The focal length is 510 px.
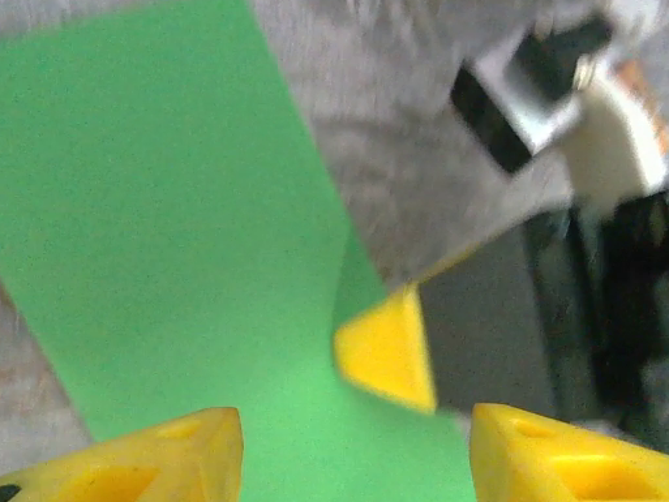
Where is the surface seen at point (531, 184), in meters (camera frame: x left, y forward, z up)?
(-0.099, 0.253, 0.033)

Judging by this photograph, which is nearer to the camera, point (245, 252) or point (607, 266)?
point (607, 266)

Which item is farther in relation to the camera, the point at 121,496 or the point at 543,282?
the point at 543,282

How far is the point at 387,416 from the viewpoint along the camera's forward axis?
19.7cm

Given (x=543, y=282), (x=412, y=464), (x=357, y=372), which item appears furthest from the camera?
(x=412, y=464)

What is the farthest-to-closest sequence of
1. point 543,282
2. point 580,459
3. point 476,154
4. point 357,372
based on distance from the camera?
point 476,154 → point 357,372 → point 543,282 → point 580,459

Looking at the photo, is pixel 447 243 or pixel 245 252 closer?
pixel 245 252

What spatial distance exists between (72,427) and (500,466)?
11.8 cm

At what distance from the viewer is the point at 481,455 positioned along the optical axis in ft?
0.289

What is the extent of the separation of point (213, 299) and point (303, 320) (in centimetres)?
3.4

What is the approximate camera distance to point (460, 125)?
23.0 cm

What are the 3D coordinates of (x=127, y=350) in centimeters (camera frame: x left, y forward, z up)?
(6.1, 15.1, -2.9)

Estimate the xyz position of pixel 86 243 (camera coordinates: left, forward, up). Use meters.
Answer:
(0.071, 0.147, 0.002)

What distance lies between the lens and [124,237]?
0.153 meters

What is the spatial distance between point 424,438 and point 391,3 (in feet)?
0.594

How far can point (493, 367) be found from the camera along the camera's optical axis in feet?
0.460

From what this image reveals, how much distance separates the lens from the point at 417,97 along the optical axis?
21.8 centimetres

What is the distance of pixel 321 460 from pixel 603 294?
109 mm

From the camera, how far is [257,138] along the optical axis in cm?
17.8

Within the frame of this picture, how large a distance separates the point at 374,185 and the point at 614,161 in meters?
0.086

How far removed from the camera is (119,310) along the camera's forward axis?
0.151 metres

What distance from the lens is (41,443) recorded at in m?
0.138

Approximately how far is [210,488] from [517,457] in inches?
1.77
